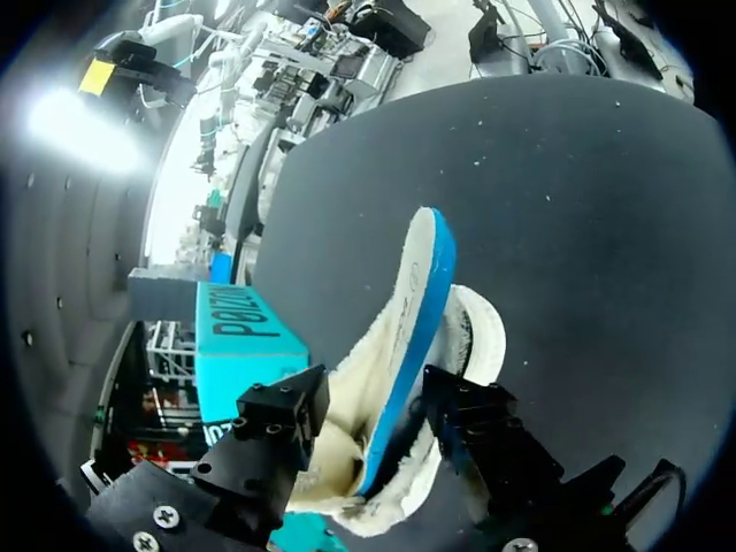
Prompt: what is distance of pixel (214, 145) to the camera
No need to be exact.
Response: Maybe 966 mm.

Prompt: Distance from camera to pixel (521, 269): does it exceed 290 mm? Write 1 for yes and 0 for no.
Response: 0

Prompt: In this photo, does pixel (522, 340) lie less than 80 mm from the point the shot was taken from? Write 1 for yes and 0 for no.
Response: 0

Prompt: Is pixel (373, 93) nearer the camera than pixel (522, 140) is? Write 1 for yes and 0 for no.
Response: 0

Prompt: How far off is pixel (247, 214) from whoever took this picture? No need to be exact.
Response: Estimated at 1054 mm.

